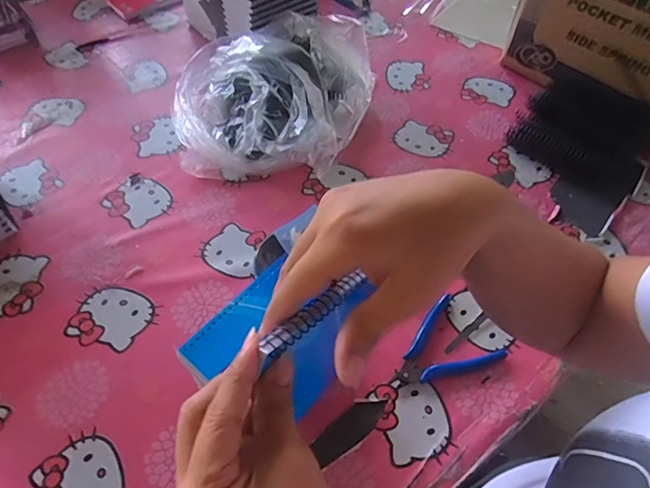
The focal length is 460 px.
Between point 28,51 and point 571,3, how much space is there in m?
0.838

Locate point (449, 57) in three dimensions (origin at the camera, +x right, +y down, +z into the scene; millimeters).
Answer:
(217, -324, 802)

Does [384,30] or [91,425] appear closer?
[91,425]

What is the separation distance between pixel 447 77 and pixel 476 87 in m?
0.050

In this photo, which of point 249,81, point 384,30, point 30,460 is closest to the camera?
point 30,460

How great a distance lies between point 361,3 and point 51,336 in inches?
30.82

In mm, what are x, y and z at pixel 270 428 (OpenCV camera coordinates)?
(-27, 91, 228)

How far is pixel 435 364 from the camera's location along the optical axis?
18.57 inches

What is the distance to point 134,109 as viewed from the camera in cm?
71.1

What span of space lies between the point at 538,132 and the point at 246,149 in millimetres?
408

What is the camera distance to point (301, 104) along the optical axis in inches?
22.36

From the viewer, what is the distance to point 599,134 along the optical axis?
2.160 ft

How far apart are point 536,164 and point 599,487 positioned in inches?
20.62

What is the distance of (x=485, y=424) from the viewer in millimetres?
441

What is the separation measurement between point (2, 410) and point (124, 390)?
0.372 feet

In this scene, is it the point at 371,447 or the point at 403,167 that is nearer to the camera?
the point at 371,447

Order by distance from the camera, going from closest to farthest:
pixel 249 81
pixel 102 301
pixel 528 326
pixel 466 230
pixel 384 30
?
pixel 466 230
pixel 528 326
pixel 102 301
pixel 249 81
pixel 384 30

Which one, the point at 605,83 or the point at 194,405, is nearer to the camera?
the point at 194,405

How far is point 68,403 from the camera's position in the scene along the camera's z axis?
0.453 m

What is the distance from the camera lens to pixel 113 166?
640 mm

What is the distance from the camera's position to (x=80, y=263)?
54.6 cm

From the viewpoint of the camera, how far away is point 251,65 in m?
0.596

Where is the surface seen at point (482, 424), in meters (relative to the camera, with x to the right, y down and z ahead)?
(0.152, 0.174, 0.442)
